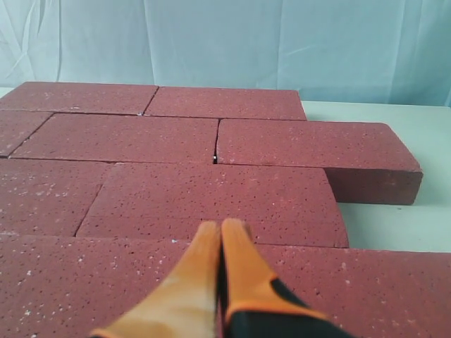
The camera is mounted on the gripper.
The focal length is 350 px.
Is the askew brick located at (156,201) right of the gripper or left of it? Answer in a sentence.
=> To grasp the askew brick located at (156,201), the jaws have to slide left.
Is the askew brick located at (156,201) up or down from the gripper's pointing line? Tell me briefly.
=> You'd move down.
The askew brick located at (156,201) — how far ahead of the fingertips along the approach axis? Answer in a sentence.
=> The forward distance from the fingertips along the tool axis to the askew brick located at (156,201) is 0.203 meters.
